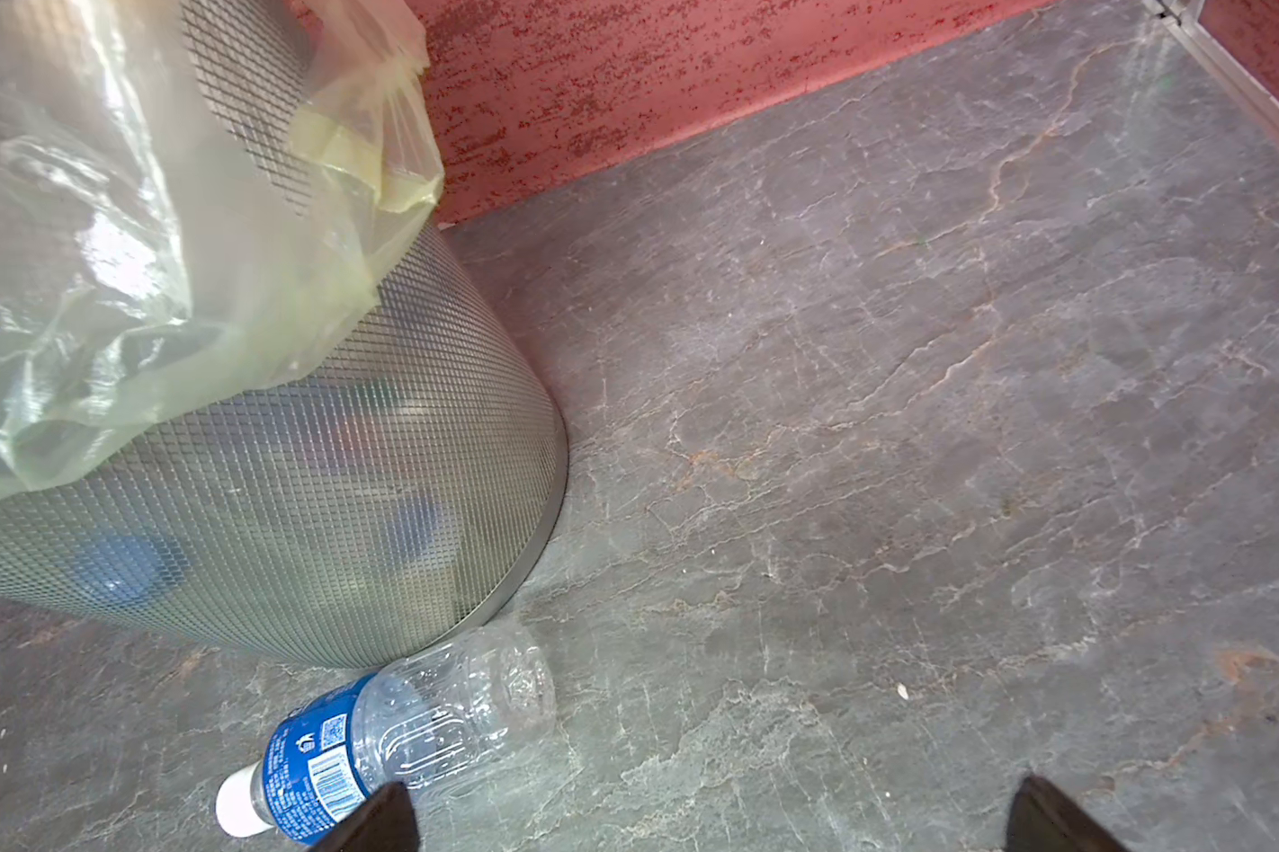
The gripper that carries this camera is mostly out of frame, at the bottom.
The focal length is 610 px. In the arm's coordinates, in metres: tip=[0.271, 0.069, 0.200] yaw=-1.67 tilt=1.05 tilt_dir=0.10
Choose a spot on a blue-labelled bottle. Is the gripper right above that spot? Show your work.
Blue-labelled bottle: at (403, 749)
Where the gripper would land: (844, 847)
Error right in the image ≈ -0.178 m
Error up in the image ≈ 0.036 m
Image right, in the arm's axes = (cos(yaw), sin(yaw)) = (cos(-1.67), sin(-1.67)) = (-0.099, -0.995)
Image up, in the arm's axes = (-sin(yaw), cos(yaw)) = (0.995, -0.099)
Move = error right · image right + error up · image up = -0.178 · (-0.099, -0.995) + 0.036 · (0.995, -0.099) = (0.053, 0.174) m
New position = tip + move = (0.271, 0.069) + (0.053, 0.174) = (0.324, 0.243) m
Length of the move = √(0.053² + 0.174²) = 0.182 m
Lined up (within 0.02 m)? 0.182 ≥ 0.02, so no
